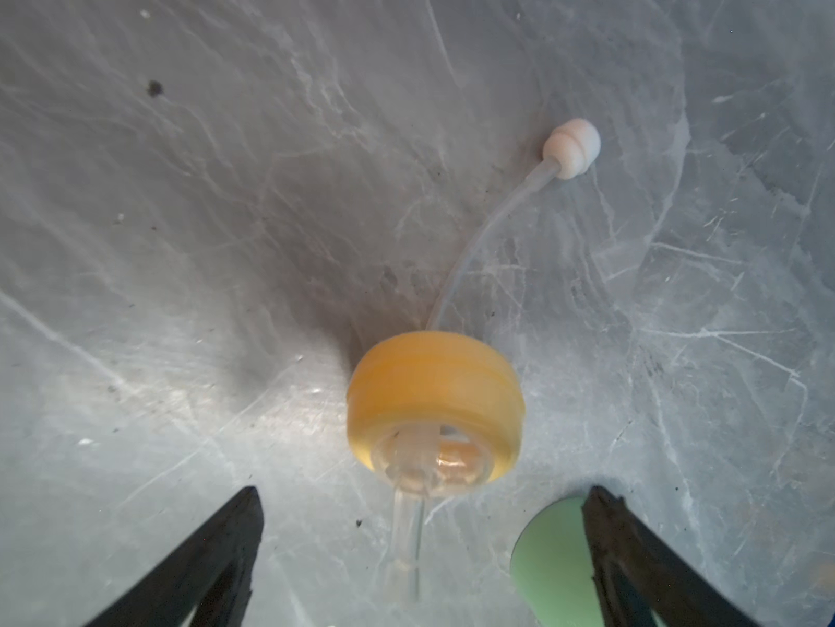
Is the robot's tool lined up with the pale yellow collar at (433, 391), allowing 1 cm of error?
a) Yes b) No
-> b
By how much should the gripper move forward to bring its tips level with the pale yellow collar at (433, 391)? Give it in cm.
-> 1.8 cm.
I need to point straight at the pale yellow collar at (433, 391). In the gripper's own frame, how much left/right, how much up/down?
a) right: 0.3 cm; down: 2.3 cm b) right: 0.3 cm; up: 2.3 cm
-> b
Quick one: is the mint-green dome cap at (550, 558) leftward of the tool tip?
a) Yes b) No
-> b
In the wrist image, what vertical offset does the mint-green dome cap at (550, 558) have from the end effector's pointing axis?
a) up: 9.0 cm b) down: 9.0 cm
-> b
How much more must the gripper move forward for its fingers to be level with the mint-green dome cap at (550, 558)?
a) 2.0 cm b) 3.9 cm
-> b
